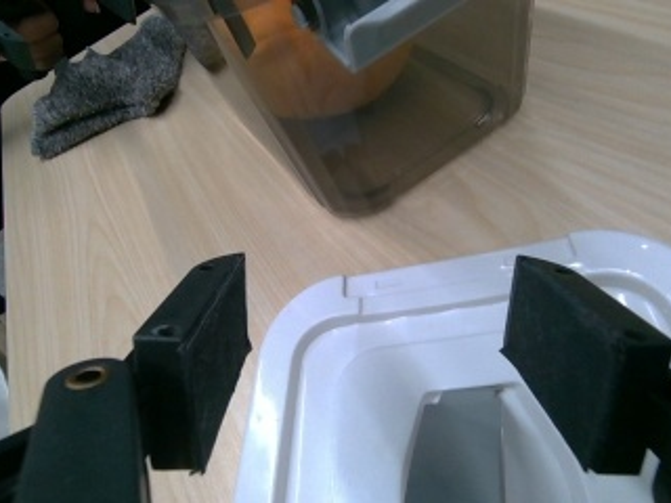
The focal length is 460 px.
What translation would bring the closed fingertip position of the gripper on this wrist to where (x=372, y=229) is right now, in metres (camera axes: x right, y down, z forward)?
(0.010, -0.018, 0.117)

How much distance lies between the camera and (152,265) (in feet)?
0.88

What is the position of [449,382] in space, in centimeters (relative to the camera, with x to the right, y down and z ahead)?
(4.0, 4.6, 16.0)

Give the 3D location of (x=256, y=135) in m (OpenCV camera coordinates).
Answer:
(-0.052, -0.077, 0.300)

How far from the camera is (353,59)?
0.14m

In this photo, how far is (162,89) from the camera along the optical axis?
14.86 inches

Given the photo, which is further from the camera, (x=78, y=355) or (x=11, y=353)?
(x=11, y=353)

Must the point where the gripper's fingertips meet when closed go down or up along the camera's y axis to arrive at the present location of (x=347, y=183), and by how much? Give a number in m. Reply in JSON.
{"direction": "up", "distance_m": 0.038}

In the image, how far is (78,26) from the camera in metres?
0.47

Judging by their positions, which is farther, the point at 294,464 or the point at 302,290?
the point at 302,290

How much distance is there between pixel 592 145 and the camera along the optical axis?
0.21 metres

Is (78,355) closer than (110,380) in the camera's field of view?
No

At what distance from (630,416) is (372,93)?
148 millimetres

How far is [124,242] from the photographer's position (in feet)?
0.96

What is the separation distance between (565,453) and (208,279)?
12.7cm

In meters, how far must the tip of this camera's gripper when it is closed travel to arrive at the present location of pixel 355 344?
0.07

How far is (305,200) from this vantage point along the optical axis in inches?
10.22

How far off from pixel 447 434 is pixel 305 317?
82 millimetres

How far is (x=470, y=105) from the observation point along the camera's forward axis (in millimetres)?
216

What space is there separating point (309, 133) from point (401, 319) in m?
0.08

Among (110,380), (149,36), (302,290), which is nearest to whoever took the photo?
(110,380)

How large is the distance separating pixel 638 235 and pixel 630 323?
0.12m

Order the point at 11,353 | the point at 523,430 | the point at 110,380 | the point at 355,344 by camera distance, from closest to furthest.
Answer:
the point at 110,380 < the point at 523,430 < the point at 355,344 < the point at 11,353

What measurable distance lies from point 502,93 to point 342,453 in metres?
0.18

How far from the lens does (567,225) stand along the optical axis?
7.66 inches

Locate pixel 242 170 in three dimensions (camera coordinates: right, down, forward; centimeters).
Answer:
(-6.1, -5.3, 29.7)

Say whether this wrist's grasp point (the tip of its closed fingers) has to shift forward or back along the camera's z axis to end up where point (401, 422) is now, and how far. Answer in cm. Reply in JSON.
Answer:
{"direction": "forward", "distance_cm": 4.2}
